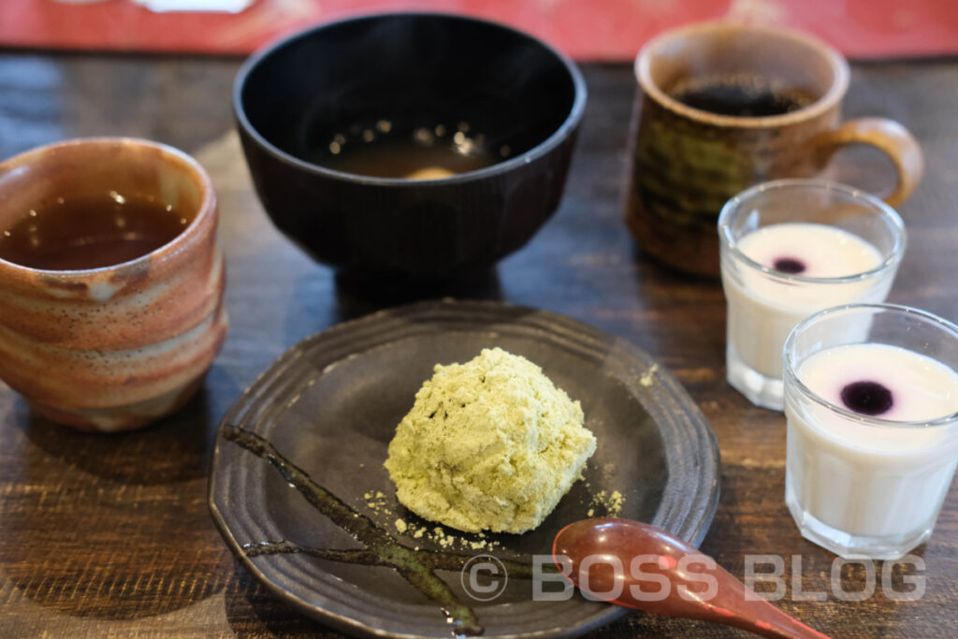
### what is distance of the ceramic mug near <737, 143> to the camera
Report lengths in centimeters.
46.4cm.

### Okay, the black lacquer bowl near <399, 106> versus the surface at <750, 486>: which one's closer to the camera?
The surface at <750, 486>.

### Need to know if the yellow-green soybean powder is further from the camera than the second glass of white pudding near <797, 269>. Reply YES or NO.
NO.

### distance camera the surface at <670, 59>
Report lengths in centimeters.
50.7cm.

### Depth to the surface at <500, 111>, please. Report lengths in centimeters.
52.2cm.

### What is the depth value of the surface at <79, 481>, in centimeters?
41.8cm.

